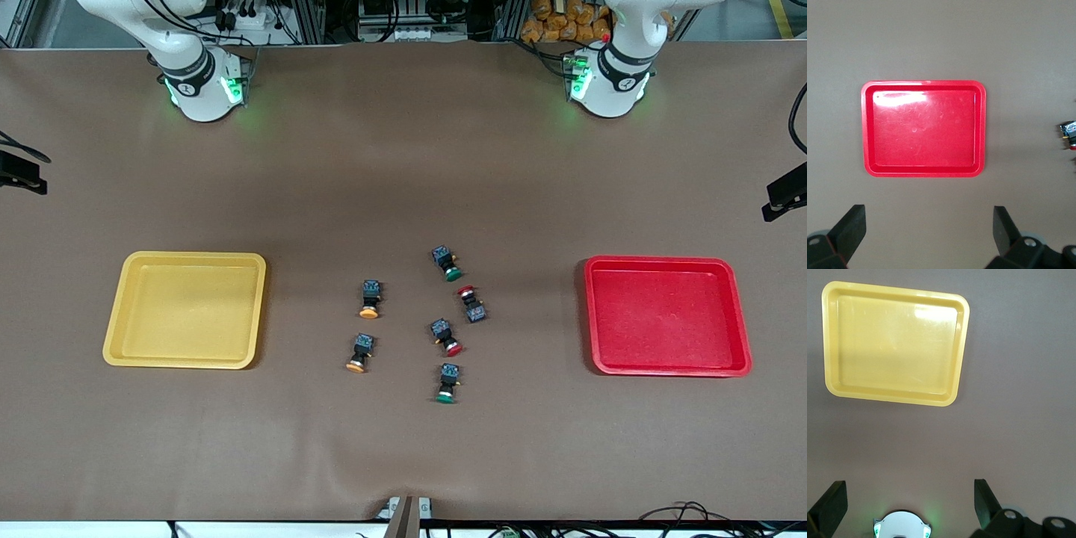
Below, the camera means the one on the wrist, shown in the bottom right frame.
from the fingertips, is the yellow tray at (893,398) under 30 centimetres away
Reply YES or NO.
NO
